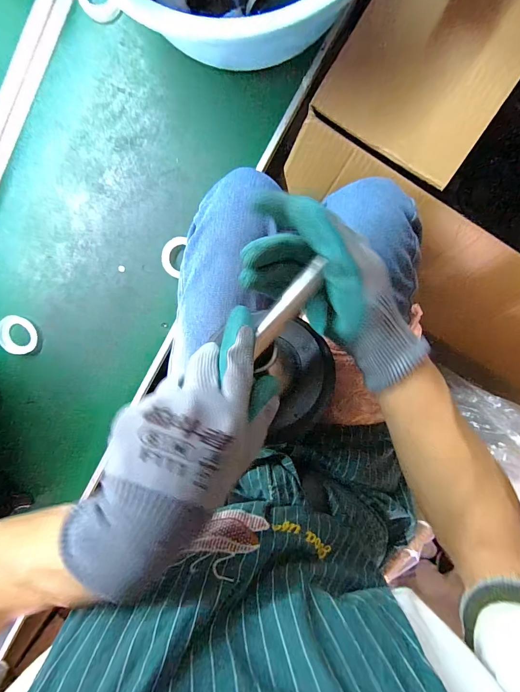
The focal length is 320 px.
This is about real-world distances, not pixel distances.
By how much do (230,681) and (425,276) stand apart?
543 millimetres

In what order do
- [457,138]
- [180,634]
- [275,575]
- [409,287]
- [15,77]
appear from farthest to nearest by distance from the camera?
[15,77] → [457,138] → [409,287] → [275,575] → [180,634]

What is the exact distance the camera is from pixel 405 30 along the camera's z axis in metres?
0.386

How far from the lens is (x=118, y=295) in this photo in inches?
19.40

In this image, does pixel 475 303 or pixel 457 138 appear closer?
pixel 457 138

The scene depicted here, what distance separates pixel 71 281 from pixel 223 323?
0.281 meters

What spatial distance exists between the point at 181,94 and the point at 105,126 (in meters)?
0.117

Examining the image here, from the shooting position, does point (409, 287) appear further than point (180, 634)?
Yes

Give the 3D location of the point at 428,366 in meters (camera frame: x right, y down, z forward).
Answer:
(0.138, 0.017, 0.270)

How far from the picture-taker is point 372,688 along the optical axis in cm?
17.5

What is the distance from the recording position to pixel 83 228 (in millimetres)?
475

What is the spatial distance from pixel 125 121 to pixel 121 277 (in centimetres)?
21.9

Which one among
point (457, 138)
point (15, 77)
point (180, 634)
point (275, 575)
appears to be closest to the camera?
point (180, 634)

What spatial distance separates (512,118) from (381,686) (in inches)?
28.03

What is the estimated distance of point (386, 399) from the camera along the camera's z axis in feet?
0.943

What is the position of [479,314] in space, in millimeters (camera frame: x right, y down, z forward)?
(389, -56, 580)

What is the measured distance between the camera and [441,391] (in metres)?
0.273

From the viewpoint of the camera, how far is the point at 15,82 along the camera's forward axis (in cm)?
45.0

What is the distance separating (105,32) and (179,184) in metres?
0.221

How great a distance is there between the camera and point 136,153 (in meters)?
0.456

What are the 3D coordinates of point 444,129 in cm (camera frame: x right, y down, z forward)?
(23.1, -27.1, 40.3)

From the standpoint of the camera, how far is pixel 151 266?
0.483 metres

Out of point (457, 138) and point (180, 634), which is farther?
point (457, 138)
